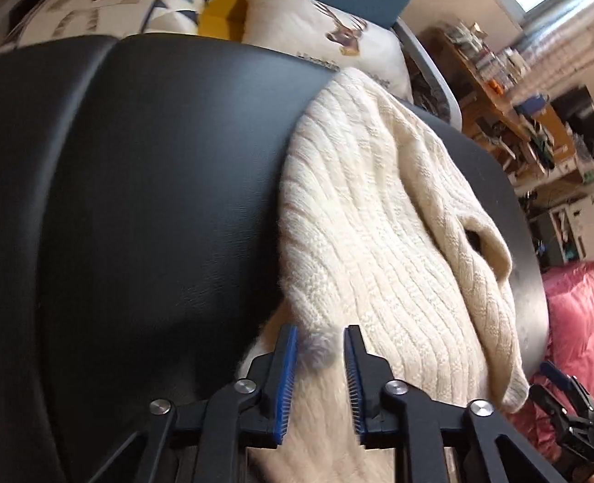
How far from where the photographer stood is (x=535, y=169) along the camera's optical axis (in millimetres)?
1268

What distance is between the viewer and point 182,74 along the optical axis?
0.28 m

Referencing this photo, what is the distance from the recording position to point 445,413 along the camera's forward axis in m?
0.07

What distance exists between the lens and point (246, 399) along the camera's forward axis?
75 mm

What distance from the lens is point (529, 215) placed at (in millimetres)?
2054

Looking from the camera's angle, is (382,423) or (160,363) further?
(160,363)

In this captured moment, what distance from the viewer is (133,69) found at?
25.1cm

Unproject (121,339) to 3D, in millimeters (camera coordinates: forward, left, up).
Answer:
(174, 135, -72)

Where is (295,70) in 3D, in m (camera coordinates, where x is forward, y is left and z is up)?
(0.358, 0.006, 0.250)

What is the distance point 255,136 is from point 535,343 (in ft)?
2.27

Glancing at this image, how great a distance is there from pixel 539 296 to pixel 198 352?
745 mm

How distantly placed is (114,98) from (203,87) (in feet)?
0.35

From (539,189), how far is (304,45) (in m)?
2.74

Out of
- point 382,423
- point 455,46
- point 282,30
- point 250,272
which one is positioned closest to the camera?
point 382,423

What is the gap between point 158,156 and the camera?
235mm

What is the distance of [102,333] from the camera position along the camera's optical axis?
0.17m

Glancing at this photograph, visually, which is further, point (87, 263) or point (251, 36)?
point (251, 36)

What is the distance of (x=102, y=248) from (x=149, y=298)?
5.9 centimetres

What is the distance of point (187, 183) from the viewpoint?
238mm

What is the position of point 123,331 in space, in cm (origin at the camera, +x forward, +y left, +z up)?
(17.7, 13.4, -6.6)

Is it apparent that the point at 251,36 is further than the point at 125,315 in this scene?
Yes

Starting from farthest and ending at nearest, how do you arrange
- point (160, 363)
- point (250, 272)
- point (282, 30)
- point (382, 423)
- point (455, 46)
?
1. point (455, 46)
2. point (282, 30)
3. point (250, 272)
4. point (160, 363)
5. point (382, 423)

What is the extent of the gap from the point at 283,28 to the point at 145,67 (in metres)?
0.45
